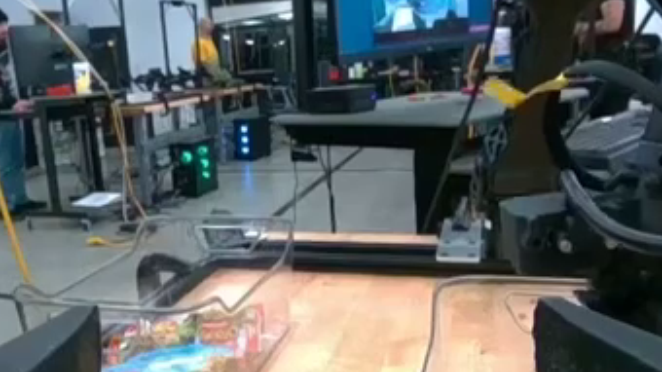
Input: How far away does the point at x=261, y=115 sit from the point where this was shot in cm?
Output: 519 cm.
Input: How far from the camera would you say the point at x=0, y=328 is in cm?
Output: 248 cm.
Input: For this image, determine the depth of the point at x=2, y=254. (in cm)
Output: 348 cm.
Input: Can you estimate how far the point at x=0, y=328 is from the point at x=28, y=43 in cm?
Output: Approximately 194 cm.
